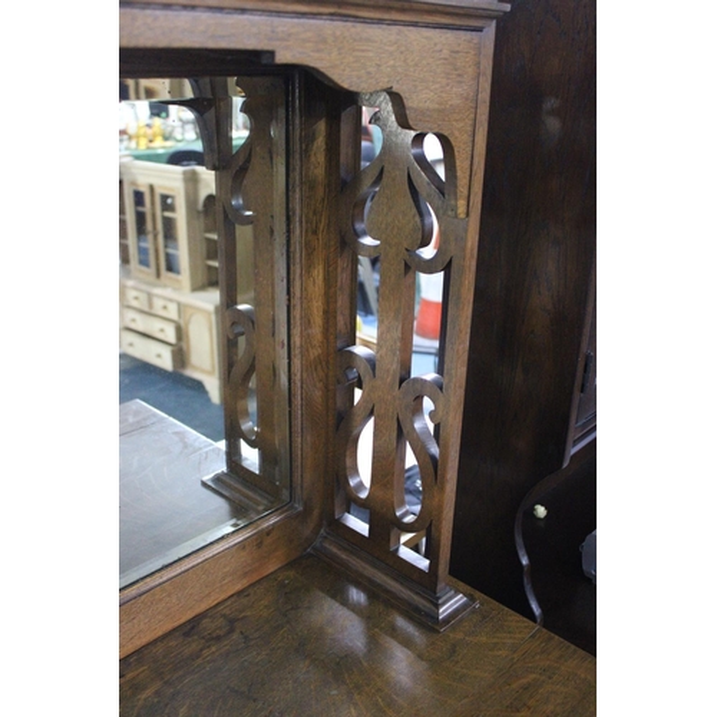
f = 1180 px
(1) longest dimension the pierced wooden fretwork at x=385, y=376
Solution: 45.0 centimeters.
